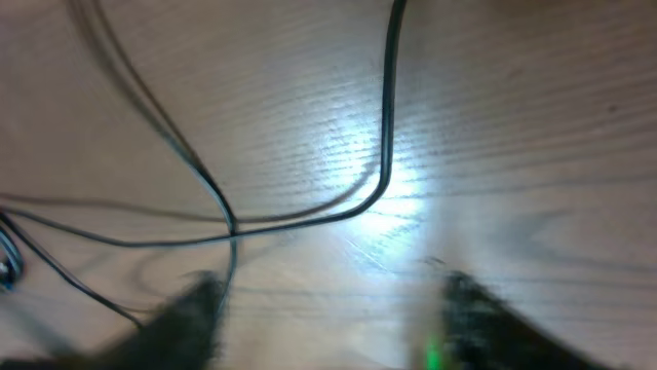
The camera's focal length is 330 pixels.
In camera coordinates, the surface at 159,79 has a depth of 193 mm.
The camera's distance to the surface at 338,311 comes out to 269 mm.
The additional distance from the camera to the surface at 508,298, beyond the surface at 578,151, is 60 mm.
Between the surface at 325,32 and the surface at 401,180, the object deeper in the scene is the surface at 401,180.
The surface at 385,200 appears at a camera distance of 202 mm.
